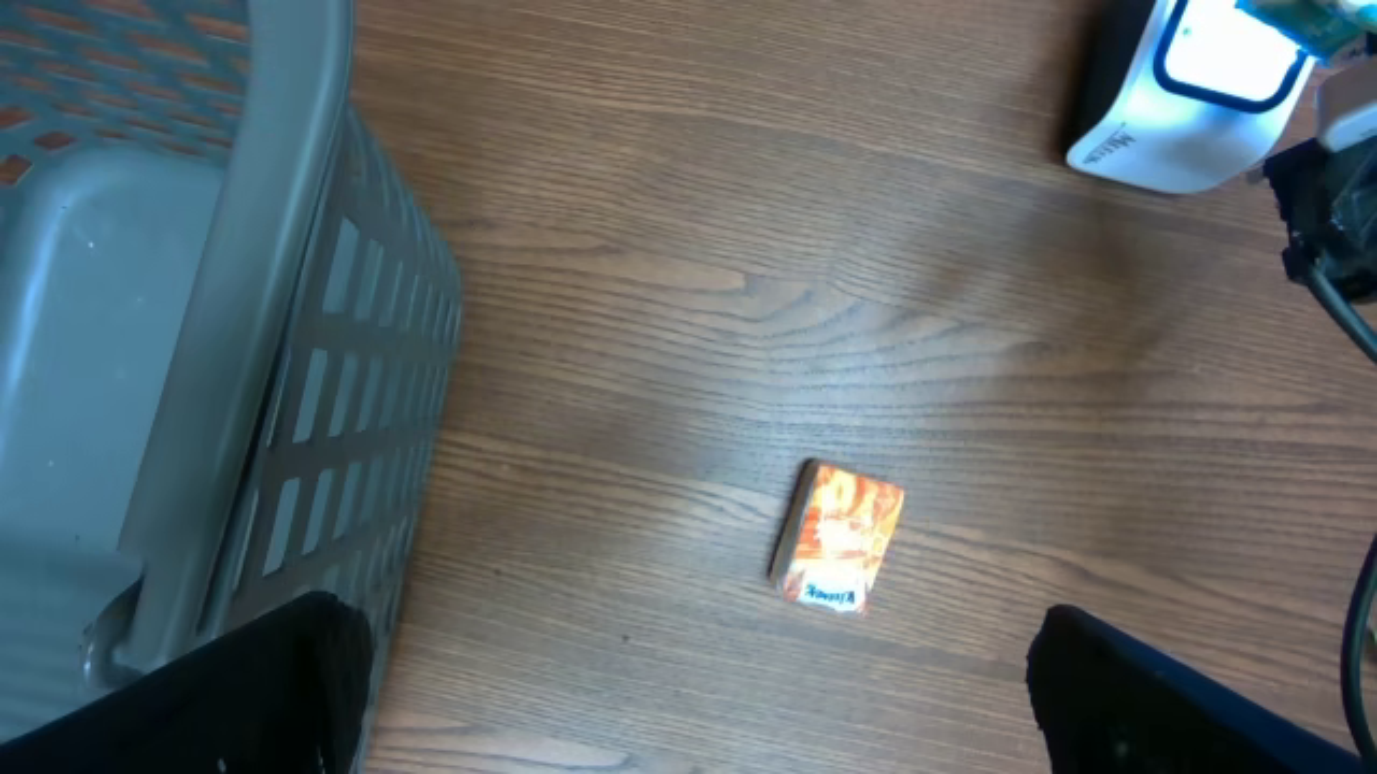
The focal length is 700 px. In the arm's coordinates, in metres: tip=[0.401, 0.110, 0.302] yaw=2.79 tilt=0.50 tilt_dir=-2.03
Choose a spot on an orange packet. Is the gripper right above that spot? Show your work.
Orange packet: at (844, 512)
Going straight down, the gripper lands at: (657, 471)
Offset right in the image: about 0.101 m
Offset up in the image: about -0.019 m
Image right, in the arm's axes = (cos(yaw), sin(yaw)) = (cos(2.79), sin(2.79)) = (-0.939, 0.344)
Image up, in the arm's axes = (-sin(yaw), cos(yaw)) = (-0.344, -0.939)
Move = offset right * image right + offset up * image up = 0.101 * (-0.939, 0.344) + (-0.019) * (-0.344, -0.939) = (-0.088, 0.053) m
Target = tip + move = (0.401, 0.110) + (-0.088, 0.053) = (0.313, 0.163) m
Distance to move = sqrt((-0.088)^2 + 0.053^2) = 0.103 m
Lined up (within 0.02 m)? 0.103 >= 0.02, so no
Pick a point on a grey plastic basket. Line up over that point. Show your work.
Grey plastic basket: at (231, 278)
Going straight down, the gripper lands at: (657, 471)
Offset right in the image: about -0.076 m
Offset up in the image: about 0.052 m
Image right, in the arm's axes = (cos(yaw), sin(yaw)) = (cos(2.79), sin(2.79)) = (-0.939, 0.344)
Image up, in the arm's axes = (-sin(yaw), cos(yaw)) = (-0.344, -0.939)
Move = offset right * image right + offset up * image up = -0.076 * (-0.939, 0.344) + 0.052 * (-0.344, -0.939) = (0.053, -0.075) m
Target = tip + move = (0.401, 0.110) + (0.053, -0.075) = (0.454, 0.035) m
Distance to move = sqrt(0.053^2 + (-0.075)^2) = 0.092 m
Already lined up (within 0.02 m)? 0.092 >= 0.02, so no
